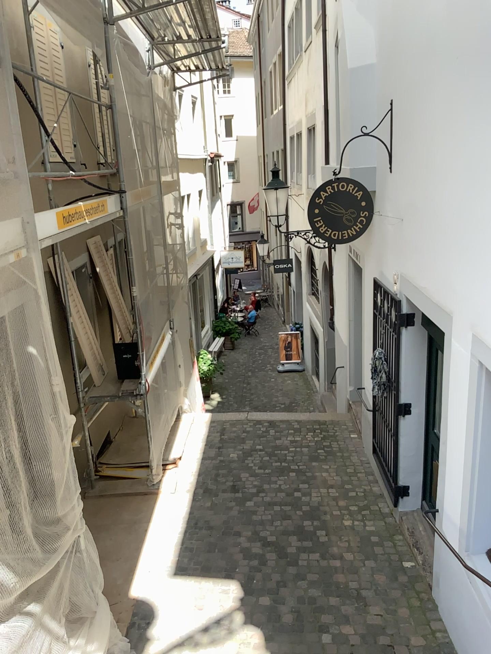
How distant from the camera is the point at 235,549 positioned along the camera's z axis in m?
4.94

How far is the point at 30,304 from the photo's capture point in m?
2.80

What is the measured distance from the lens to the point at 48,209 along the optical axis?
3.53 m

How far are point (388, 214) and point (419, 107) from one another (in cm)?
110

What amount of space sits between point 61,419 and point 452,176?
8.65 ft

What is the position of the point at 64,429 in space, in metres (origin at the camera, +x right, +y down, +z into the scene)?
(-1.03, 0.59, 3.07)

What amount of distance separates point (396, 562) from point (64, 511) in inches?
116

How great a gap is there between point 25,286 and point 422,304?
9.38ft

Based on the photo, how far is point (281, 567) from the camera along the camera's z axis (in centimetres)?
464

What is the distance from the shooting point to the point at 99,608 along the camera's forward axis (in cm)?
364

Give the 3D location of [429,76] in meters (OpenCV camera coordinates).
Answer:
(1.18, -1.60, 3.52)

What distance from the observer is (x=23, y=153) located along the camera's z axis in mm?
2779

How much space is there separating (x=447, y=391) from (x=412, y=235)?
1296 millimetres

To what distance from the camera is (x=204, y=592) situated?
14.2 ft

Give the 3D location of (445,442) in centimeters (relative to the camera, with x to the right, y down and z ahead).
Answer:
(127, 75, 350)

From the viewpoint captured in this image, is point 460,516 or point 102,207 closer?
point 460,516

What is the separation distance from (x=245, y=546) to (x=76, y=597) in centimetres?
190

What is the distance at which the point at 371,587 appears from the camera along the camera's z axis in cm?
433

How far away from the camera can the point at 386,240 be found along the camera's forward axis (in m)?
4.89
